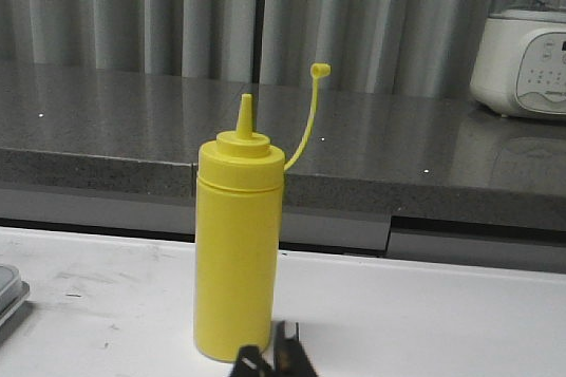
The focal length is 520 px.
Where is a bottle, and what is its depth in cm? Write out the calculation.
Position in the image: (236, 252)
Opposite edges: (195, 195), (281, 214)
Apparent size = sqrt((281 - 195)^2 + (214 - 195)^2) = 88 px
Physical size ≈ 6.2 cm
Depth = focal length * physical size / apparent size = 520 * 6.2 / 88 = 36.6 cm
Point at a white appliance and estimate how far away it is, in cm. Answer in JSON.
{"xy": [542, 62], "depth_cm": 84.9}
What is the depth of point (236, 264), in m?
0.368
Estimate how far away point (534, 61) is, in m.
0.849
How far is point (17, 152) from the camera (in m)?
0.561
